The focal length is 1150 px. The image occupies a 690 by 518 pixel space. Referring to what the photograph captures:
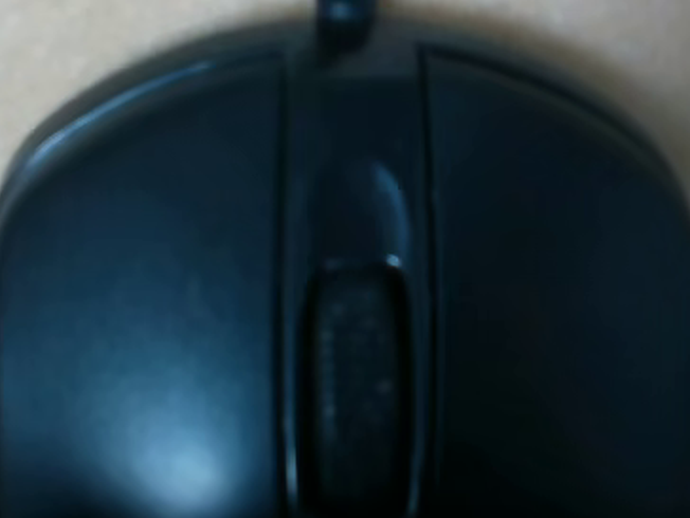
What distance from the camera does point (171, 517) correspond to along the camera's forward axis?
9.2 cm

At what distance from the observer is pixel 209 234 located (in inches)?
3.62

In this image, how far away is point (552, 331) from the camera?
95mm

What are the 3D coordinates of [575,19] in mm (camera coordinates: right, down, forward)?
(22, -23, 111)

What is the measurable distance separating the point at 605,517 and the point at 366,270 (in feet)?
0.092

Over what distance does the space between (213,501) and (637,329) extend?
38 millimetres

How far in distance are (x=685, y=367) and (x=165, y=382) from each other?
0.143 feet

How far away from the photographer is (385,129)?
93mm

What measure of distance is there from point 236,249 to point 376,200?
12 mm

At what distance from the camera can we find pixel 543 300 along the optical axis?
0.311 ft

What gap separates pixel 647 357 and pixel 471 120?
0.024 metres

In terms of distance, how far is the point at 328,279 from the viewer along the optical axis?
9.2cm

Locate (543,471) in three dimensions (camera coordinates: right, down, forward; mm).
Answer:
(16, 17, 94)

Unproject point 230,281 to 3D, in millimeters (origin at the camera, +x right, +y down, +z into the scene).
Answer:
(-9, 2, 92)

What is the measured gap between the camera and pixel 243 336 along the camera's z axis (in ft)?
0.301

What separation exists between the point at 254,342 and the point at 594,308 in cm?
2.8

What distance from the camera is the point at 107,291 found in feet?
0.300

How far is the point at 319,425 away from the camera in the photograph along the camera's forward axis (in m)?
0.093
